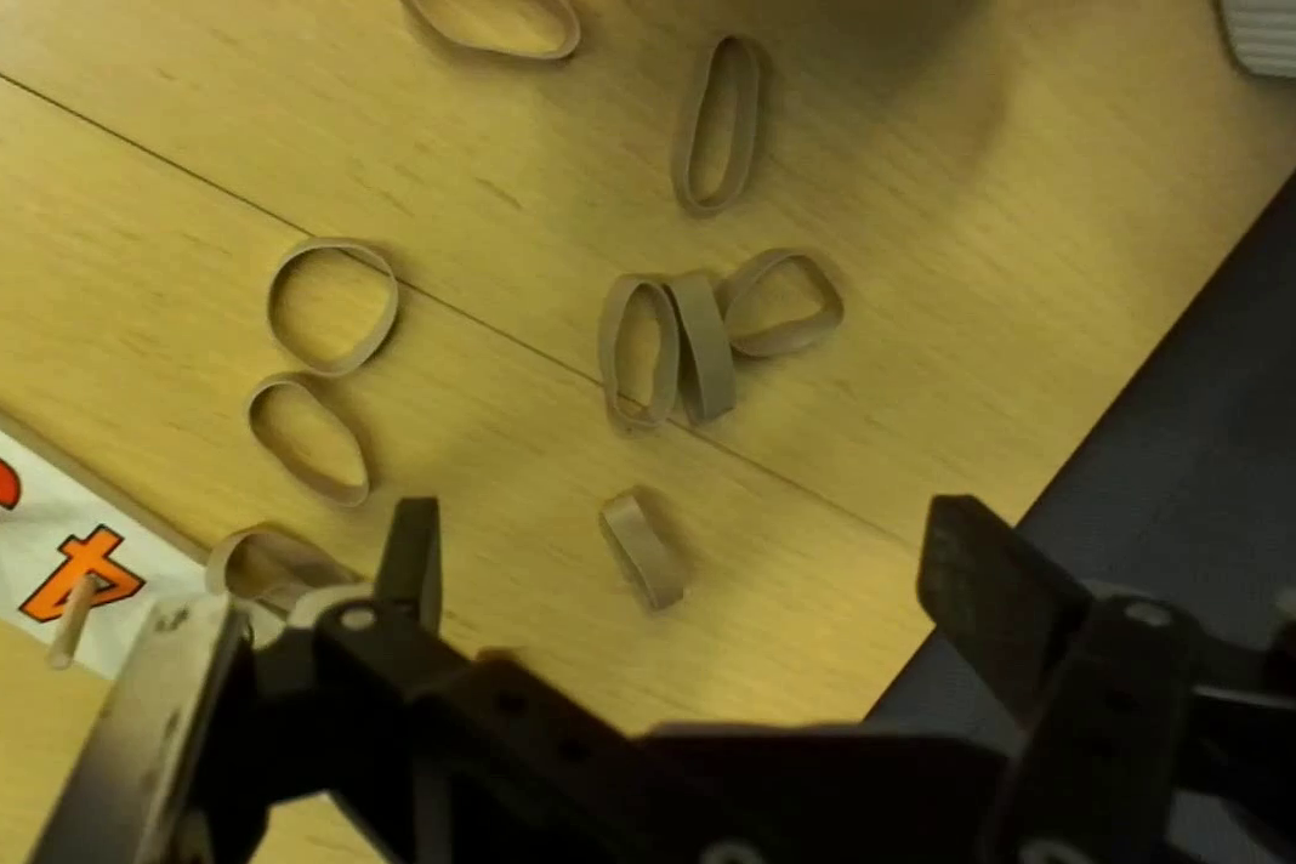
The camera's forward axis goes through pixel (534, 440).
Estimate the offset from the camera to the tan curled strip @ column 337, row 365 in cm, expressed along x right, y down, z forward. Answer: -6.1, -2.3, 28.3
